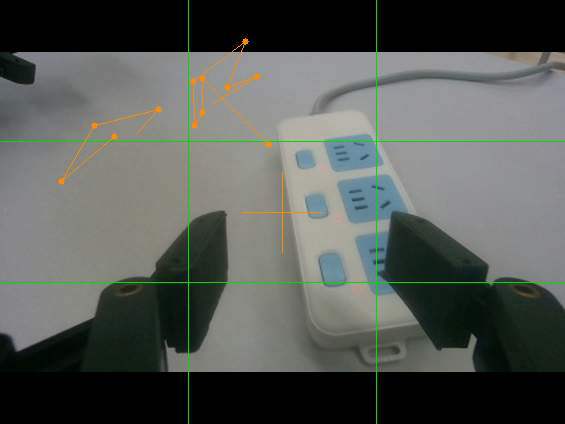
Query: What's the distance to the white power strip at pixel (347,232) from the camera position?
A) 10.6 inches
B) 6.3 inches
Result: B)
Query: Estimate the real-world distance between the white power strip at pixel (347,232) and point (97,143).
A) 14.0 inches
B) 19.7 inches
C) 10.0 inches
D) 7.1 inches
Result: C)
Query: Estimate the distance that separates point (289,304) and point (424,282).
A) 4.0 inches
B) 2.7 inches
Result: A)
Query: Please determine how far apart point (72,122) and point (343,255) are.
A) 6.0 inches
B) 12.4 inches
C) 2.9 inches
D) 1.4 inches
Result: B)
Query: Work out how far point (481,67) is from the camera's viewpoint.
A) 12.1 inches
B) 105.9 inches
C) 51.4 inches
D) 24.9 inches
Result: A)
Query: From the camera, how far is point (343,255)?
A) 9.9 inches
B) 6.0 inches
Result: B)
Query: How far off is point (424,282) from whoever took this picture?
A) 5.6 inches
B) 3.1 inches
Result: B)
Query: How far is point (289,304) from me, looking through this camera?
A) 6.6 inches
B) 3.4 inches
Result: A)
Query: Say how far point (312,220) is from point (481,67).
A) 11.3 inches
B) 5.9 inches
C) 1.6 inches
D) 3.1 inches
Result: A)
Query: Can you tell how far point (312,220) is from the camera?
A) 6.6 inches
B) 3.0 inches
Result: A)
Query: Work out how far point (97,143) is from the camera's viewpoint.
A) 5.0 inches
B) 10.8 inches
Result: B)
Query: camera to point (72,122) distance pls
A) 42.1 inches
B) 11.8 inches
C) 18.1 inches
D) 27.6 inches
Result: B)
